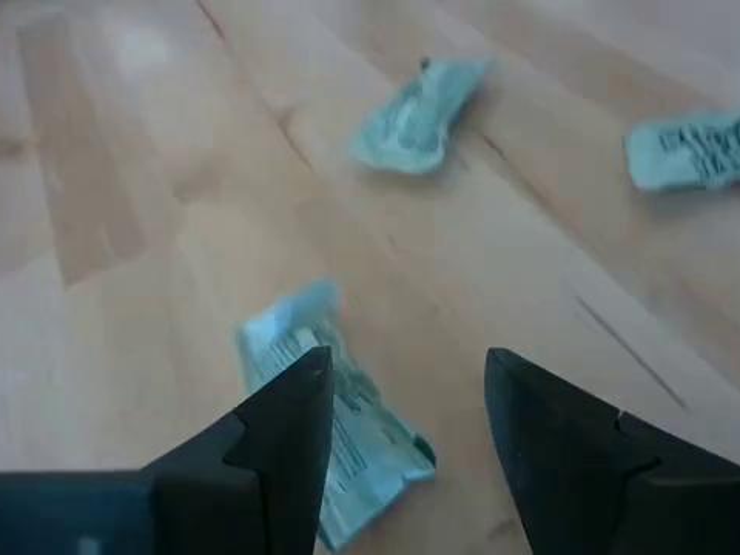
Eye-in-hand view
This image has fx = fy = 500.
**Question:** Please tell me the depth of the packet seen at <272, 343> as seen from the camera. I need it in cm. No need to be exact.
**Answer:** 12 cm

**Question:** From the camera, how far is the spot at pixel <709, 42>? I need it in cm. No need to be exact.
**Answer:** 17 cm

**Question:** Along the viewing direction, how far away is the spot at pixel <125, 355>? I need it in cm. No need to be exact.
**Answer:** 14 cm

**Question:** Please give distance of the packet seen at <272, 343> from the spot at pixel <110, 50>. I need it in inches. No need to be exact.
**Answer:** 8 in

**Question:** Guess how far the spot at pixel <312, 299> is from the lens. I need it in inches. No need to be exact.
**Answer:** 5 in

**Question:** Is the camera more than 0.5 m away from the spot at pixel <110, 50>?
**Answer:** no

